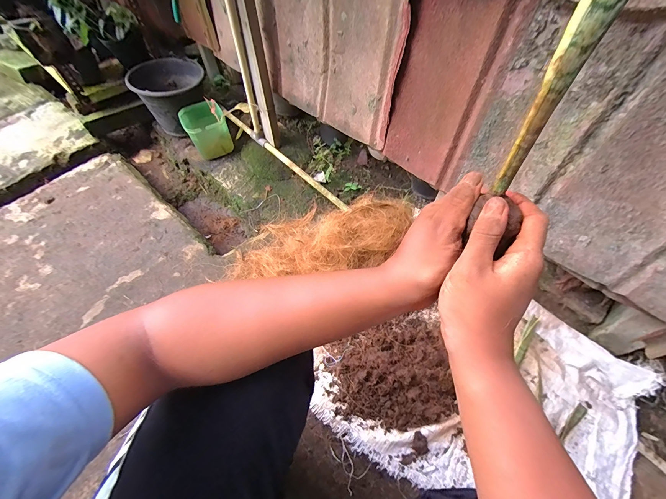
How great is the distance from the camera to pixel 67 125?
1.26 metres

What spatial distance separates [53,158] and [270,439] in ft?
5.07

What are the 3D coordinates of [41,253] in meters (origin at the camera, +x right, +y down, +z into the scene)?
(-0.953, 0.014, 0.937)

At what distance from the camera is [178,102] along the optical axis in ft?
3.62

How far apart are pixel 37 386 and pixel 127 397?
65 millimetres

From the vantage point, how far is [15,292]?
2.813 feet

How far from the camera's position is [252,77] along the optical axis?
878 millimetres

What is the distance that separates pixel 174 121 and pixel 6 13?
524mm

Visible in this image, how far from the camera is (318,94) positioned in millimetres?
818

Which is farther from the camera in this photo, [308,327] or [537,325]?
[537,325]

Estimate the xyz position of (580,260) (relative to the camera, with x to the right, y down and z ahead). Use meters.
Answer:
(0.491, 0.022, 0.566)

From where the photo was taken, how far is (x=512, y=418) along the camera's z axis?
0.20m

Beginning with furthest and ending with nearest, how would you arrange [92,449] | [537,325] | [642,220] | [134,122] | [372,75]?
1. [134,122]
2. [537,325]
3. [372,75]
4. [642,220]
5. [92,449]

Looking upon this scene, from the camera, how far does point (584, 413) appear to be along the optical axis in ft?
2.18

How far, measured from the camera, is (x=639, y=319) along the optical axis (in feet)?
2.11

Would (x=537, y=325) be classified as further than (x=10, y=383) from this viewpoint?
Yes

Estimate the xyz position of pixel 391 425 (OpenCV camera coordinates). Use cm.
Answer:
(13.3, 39.8, 64.7)

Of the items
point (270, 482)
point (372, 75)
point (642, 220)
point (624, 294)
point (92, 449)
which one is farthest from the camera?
point (372, 75)

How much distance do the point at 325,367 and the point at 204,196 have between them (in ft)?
2.94

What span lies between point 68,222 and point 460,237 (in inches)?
51.22

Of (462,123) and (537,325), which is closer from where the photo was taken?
(462,123)

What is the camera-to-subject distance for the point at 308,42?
0.75 m

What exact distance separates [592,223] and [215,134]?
112.1 cm
